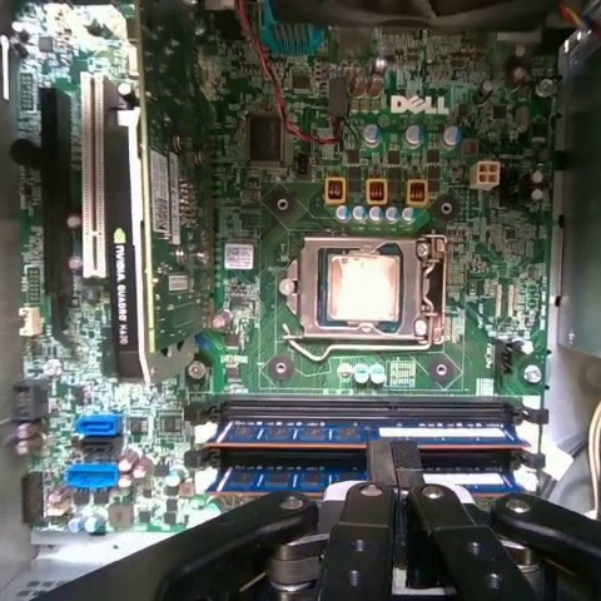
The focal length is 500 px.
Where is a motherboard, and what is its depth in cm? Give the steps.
Location: (333, 237)
Opposite edges: (24, 266), (547, 269)
Size in the image = √((547 − 24)² + (269 − 266)²) = 523 px
Real size ≈ 24.2 cm
Depth = focal length × real size ÷ size in the image = 500 × 24.2 ÷ 523 = 23.1 cm
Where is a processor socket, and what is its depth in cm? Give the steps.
Location: (376, 291)
Opposite edges: (286, 299), (445, 295)
Size in the image = √((445 − 286)² + (299 − 295)²) = 159 px
Real size ≈ 7.3 cm
Depth = focal length × real size ÷ size in the image = 500 × 7.3 ÷ 159 = 23.0 cm
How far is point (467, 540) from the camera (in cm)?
9.5
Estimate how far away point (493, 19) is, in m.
0.168
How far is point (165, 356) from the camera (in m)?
0.180
